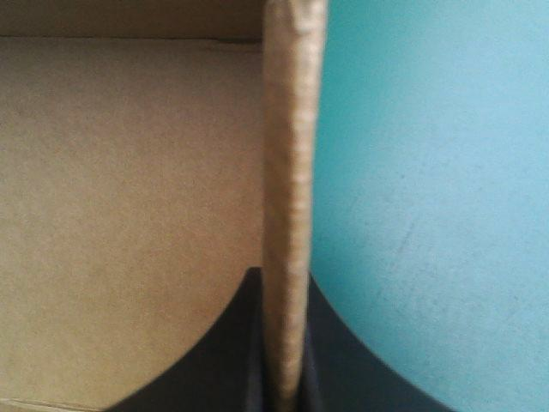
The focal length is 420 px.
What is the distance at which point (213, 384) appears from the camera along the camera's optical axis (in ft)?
0.215

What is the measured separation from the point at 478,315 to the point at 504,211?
0.077 m

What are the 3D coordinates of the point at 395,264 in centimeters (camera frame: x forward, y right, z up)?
(32.1, 9.2, -5.9)

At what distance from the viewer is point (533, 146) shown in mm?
320

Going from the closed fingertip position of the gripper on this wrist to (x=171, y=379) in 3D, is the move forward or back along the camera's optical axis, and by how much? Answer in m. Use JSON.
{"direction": "back", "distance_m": 0.055}

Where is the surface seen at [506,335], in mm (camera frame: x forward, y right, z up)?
(288, 157, -100)

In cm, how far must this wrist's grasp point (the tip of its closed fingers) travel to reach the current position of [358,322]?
21.3

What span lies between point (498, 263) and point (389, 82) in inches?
6.62

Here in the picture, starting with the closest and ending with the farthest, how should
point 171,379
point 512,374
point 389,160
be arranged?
1. point 171,379
2. point 512,374
3. point 389,160

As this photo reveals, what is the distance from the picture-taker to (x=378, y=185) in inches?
13.47

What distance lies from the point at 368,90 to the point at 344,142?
0.167ft

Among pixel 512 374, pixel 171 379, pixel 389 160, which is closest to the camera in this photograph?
pixel 171 379

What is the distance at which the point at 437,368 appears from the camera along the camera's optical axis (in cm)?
29.3

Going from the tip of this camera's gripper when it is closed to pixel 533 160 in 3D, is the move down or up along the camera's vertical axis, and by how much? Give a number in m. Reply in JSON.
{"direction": "up", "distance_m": 0.051}

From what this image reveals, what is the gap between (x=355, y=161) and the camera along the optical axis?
1.159ft

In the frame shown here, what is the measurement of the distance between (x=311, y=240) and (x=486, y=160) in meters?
0.147

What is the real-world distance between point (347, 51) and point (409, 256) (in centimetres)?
18.9

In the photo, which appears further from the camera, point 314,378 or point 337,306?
point 337,306

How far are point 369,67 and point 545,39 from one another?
0.453ft

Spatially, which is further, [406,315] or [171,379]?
[406,315]

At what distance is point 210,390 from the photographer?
0.064m

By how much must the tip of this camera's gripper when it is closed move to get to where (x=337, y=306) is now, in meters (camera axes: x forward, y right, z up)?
(0.200, 0.047, -0.059)

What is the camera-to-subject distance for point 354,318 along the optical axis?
0.316 metres

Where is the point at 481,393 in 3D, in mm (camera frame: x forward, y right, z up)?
(281, 137, -137)

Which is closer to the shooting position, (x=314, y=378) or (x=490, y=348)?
(x=314, y=378)

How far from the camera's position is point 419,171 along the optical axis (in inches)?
13.26

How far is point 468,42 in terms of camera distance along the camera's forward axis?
14.07 inches
